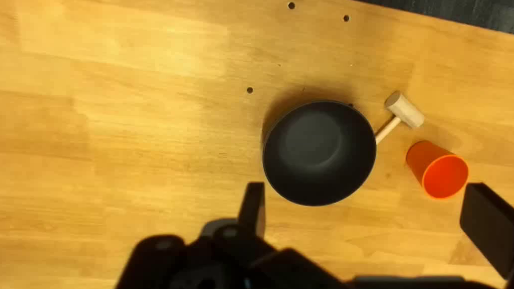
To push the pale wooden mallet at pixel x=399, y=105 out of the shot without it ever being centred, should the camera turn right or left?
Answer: left
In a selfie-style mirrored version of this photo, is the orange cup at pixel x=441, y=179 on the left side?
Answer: yes
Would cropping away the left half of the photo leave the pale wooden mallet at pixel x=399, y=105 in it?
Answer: yes
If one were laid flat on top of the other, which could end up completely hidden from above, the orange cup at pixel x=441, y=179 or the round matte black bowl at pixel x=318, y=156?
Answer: the orange cup
